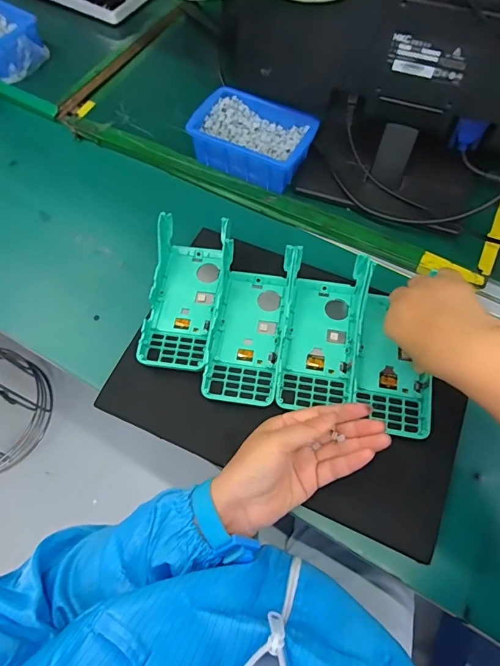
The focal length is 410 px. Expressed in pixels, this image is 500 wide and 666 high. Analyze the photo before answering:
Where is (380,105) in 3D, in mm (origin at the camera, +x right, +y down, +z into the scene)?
(147, -257, 462)

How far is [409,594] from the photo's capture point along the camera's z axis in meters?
0.486

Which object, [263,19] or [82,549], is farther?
[263,19]

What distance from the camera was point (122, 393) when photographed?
1.400 feet

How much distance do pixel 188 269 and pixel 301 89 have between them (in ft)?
0.825

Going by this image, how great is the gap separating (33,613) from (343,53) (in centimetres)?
58.7

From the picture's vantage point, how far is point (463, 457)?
1.286 feet

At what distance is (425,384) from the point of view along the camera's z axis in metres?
0.412

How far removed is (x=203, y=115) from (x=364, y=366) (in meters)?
0.375

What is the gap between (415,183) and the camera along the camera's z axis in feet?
1.684

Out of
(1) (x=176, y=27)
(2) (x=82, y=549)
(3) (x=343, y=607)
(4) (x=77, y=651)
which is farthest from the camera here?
(1) (x=176, y=27)

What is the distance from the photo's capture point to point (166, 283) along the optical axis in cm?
47.2

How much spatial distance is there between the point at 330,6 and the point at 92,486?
3.861 ft

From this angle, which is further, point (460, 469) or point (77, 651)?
point (460, 469)

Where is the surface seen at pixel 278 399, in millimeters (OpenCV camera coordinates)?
(28, 66, 403)

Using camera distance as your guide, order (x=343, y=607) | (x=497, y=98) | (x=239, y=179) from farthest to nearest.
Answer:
(x=239, y=179), (x=497, y=98), (x=343, y=607)

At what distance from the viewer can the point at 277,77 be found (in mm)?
489

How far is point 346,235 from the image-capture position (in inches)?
19.56

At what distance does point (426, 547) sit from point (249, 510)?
0.163 meters

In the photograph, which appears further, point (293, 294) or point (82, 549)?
point (293, 294)

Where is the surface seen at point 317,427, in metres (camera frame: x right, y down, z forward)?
(0.058, 0.082, 0.354)

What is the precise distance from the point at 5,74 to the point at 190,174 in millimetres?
361

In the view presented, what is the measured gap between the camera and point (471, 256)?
1.572ft
